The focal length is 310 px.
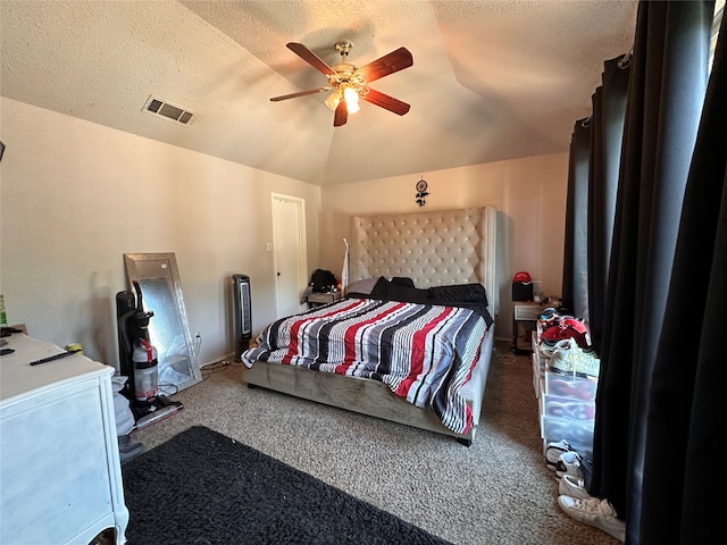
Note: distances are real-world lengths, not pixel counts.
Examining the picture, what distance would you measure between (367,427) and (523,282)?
106 inches

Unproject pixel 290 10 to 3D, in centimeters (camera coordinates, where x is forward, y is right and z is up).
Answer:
(216, -51, 181)

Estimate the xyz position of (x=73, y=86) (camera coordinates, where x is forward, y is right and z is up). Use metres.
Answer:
(2.39, -2.22, 1.42)

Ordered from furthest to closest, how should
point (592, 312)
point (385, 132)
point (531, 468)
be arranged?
1. point (385, 132)
2. point (592, 312)
3. point (531, 468)

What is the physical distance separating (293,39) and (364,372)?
8.79ft

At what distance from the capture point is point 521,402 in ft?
8.86

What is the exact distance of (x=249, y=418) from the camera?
2.56 metres

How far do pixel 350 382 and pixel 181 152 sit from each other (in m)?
3.01

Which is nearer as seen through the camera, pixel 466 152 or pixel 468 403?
pixel 468 403

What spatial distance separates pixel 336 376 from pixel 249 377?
3.34ft

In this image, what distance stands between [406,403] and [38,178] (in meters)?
3.30

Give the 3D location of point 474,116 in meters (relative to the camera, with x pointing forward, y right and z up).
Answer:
(3.58, 1.27, 1.79)

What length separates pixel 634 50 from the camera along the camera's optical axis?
1.39m

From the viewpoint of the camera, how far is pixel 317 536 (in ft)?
4.98

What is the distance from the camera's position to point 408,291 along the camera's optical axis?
423 centimetres

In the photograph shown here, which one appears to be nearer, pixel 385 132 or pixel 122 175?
pixel 122 175

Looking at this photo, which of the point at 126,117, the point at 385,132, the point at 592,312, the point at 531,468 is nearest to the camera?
the point at 531,468

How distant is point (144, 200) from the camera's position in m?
3.11

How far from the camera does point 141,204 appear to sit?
10.1ft

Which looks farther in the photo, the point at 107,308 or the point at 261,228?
the point at 261,228

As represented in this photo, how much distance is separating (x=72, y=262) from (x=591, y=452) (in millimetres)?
4080

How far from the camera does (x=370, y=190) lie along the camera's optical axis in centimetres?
506

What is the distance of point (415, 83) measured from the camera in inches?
122
